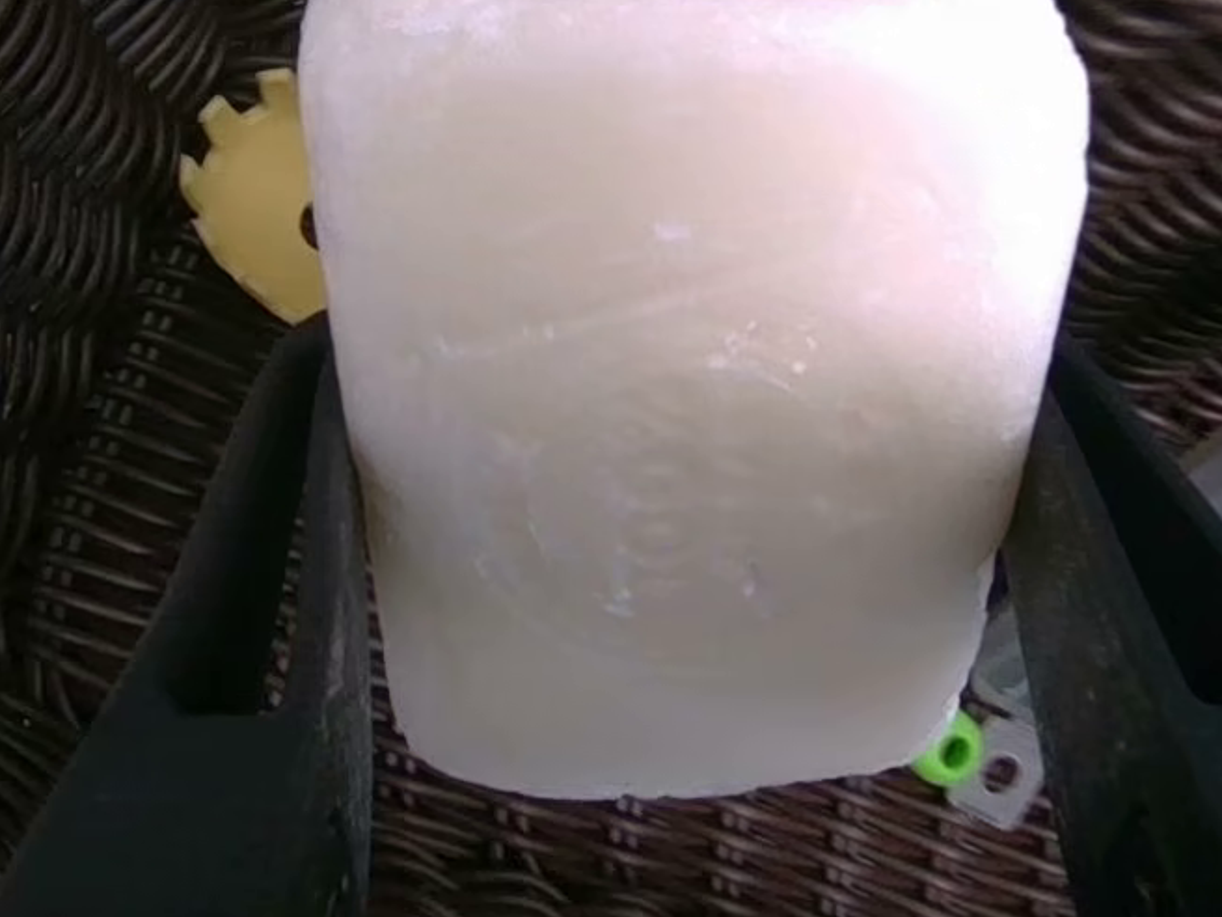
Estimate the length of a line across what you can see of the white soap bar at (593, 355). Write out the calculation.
Physical size: about 5.5 cm
Opposite edges: (337, 362), (1049, 344)
Apparent size = sqrt((1049 - 337)^2 + (362 - 344)^2) = 712 px
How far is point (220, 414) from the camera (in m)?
0.211
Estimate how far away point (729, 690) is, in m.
0.107
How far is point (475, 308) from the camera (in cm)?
9.0
